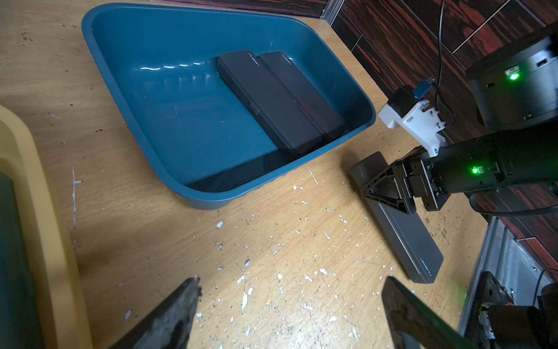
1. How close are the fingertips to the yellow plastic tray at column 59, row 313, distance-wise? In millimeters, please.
125
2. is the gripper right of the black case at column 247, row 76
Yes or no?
yes
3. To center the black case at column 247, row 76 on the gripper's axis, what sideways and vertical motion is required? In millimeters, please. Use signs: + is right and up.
[-60, 80]
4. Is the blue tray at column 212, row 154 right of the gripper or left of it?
left
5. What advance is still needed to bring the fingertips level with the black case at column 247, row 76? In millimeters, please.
278
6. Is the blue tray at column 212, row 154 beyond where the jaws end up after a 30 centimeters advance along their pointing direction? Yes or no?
no
